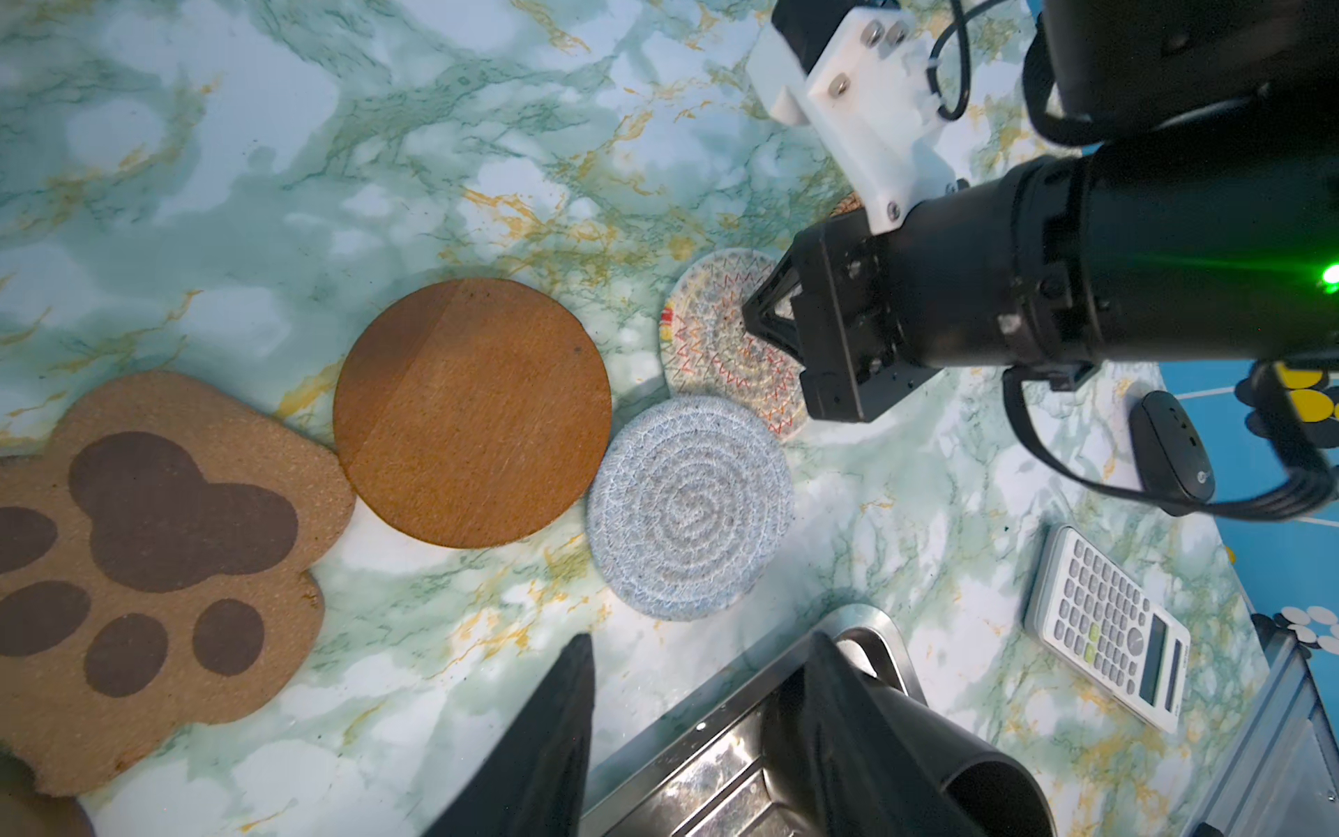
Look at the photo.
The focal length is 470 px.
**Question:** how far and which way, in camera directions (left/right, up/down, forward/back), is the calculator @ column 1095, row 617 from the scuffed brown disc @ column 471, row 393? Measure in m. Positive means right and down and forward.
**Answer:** 0.38, 0.15, 0.13

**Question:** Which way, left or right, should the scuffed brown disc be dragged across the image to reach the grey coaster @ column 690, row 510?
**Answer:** right

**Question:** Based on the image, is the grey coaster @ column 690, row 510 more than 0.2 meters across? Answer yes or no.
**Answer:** No

